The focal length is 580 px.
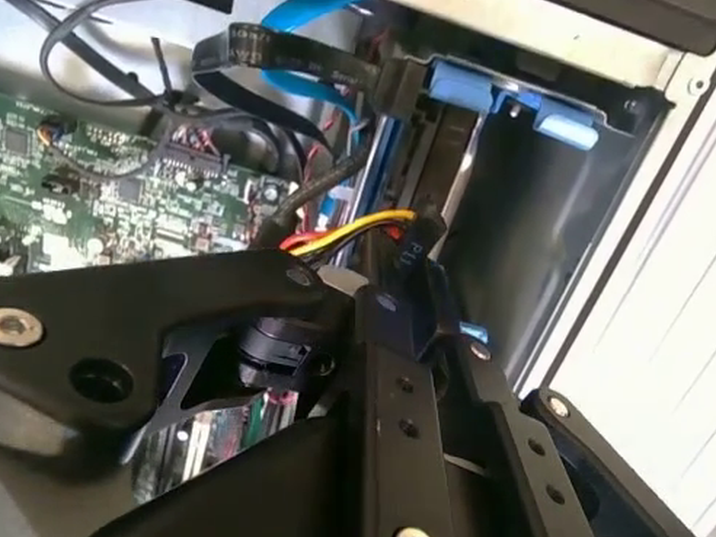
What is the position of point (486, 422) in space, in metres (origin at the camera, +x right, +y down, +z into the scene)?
(0.021, 0.026, 0.094)

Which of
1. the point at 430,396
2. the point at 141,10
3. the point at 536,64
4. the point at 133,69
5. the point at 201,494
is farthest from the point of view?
the point at 133,69

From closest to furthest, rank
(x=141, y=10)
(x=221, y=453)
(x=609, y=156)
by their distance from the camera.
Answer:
1. (x=609, y=156)
2. (x=141, y=10)
3. (x=221, y=453)

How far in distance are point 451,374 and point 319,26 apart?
141mm

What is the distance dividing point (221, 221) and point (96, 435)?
0.261 metres

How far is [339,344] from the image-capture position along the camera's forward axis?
0.366 ft

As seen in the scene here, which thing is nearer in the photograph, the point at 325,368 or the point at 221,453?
the point at 325,368

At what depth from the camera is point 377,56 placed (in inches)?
8.19

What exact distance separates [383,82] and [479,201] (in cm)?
16.8

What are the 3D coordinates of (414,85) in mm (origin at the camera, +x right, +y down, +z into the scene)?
(14, -44, 140)

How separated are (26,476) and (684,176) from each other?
0.361 meters

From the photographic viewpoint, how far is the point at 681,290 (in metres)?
0.361

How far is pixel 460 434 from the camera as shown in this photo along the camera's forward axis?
0.100 meters

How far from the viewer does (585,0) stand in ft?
0.434

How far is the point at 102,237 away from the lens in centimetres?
32.3

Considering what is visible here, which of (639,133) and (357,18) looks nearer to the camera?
(639,133)

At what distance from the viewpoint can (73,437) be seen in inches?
2.49

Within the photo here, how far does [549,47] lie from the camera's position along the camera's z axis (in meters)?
0.137

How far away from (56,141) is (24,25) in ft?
0.184

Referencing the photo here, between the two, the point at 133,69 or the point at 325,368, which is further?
the point at 133,69

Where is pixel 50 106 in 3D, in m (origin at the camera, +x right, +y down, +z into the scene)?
(-0.158, -0.083, 0.302)

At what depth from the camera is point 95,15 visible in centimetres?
20.2

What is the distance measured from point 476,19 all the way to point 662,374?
1.112ft
